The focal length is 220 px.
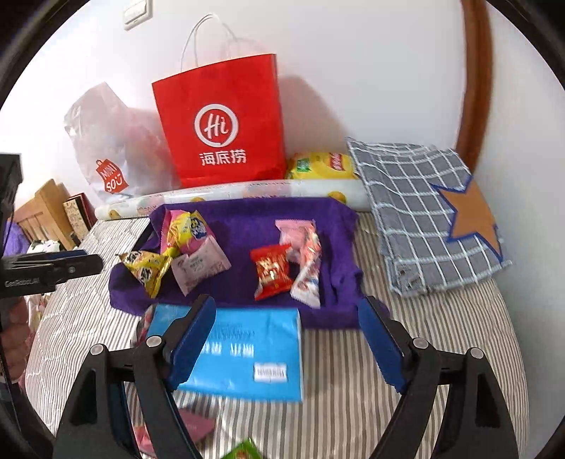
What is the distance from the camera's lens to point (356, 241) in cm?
33.1

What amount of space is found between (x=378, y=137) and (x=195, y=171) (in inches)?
16.31

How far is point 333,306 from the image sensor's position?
0.702 feet

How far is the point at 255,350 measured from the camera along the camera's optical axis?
0.535 feet

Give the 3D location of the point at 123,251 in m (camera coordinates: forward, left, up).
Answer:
(0.343, 0.325, -0.023)

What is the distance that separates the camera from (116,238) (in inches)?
14.70

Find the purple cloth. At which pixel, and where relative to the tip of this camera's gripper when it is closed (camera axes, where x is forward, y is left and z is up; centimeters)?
(244,226), offset (22.7, 7.2, 6.0)

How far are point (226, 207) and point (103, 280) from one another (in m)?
0.28

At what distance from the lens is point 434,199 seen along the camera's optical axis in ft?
1.05

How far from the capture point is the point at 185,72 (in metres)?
0.26

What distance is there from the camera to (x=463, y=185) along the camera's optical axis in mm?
312

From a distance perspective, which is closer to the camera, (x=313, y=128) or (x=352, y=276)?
(x=352, y=276)

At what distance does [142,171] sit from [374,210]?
0.45 metres

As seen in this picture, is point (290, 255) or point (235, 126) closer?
point (290, 255)

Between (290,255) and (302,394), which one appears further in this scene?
(290,255)

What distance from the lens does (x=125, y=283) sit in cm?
25.7

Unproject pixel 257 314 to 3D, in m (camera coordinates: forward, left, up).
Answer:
(0.189, 0.026, -0.068)

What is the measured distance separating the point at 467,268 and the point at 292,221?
0.28 m
